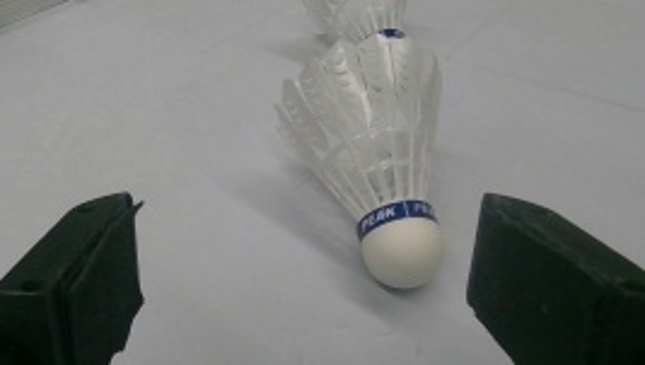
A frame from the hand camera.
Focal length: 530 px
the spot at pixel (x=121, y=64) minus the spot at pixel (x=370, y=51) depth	104mm
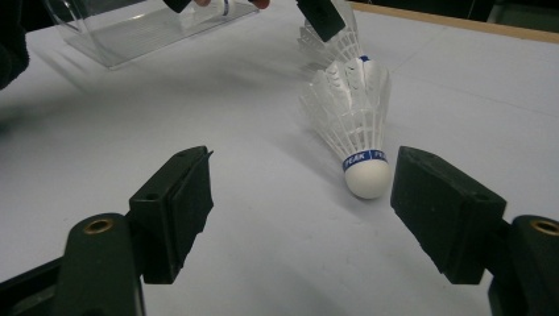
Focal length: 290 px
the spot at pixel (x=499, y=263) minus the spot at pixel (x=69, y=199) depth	-117mm
